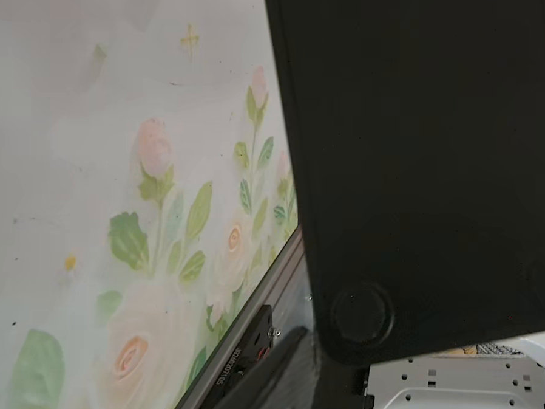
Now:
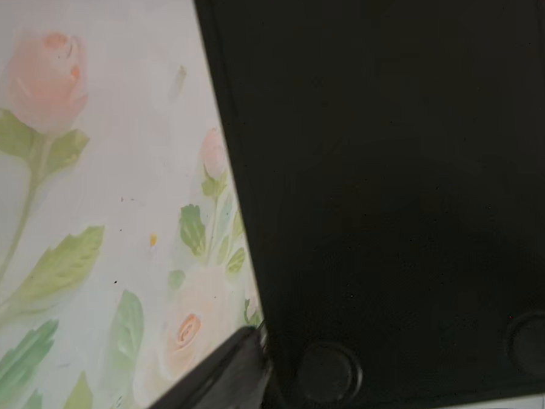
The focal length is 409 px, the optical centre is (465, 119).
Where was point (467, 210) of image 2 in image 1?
moved
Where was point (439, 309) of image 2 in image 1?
moved
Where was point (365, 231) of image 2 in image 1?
moved
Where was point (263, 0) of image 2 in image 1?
moved
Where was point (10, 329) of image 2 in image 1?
out of view
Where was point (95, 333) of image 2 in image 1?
out of view
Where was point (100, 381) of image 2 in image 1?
out of view
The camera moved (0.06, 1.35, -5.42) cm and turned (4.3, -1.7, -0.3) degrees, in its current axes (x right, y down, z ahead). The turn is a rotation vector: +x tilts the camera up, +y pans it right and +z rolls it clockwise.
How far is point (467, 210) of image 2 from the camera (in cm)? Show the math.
Same point in image 1: it moved, so can't triangulate
Depth by eye ≈ 8.1 cm
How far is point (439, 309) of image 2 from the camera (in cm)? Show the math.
Same point in image 1: it moved, so can't triangulate
Depth by eye ≈ 8.5 cm
